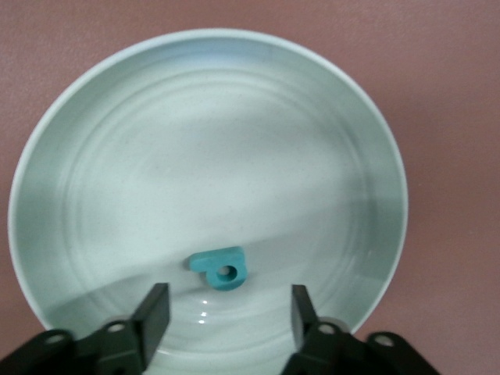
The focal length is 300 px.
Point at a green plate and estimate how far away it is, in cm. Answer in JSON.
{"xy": [94, 157], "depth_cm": 14.8}
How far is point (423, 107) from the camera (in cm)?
18.1
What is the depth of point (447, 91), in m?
0.181
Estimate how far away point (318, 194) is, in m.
0.178
